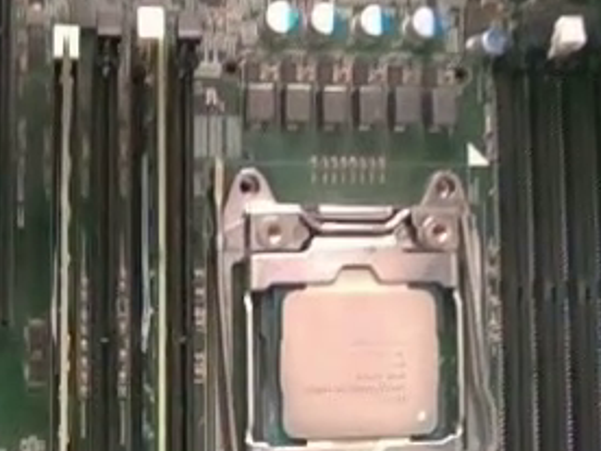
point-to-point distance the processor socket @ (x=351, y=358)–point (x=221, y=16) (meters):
0.099
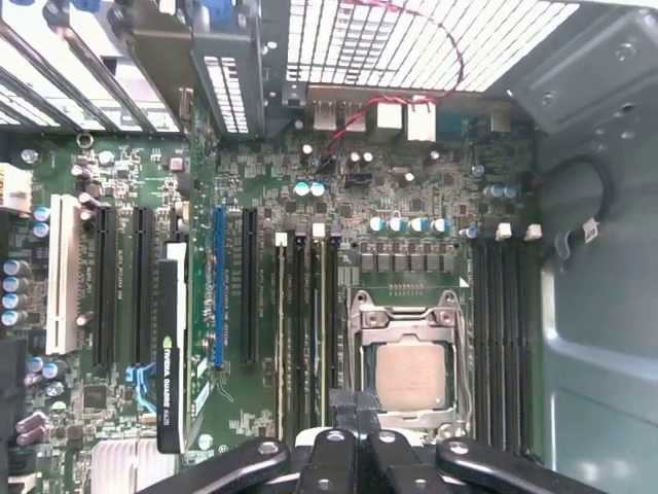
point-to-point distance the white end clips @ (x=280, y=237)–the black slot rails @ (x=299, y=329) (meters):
0.057
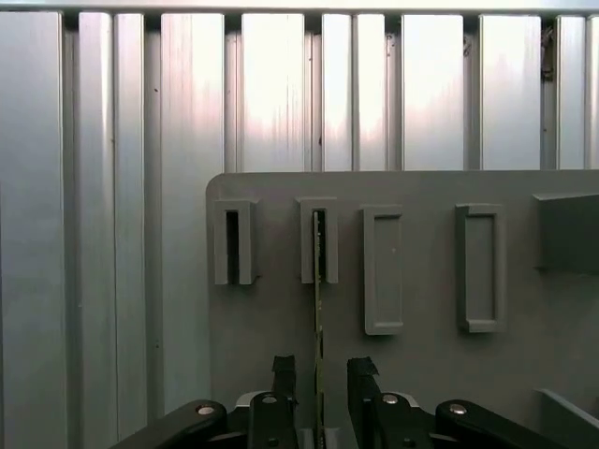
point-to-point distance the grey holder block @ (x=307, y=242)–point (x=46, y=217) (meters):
0.131
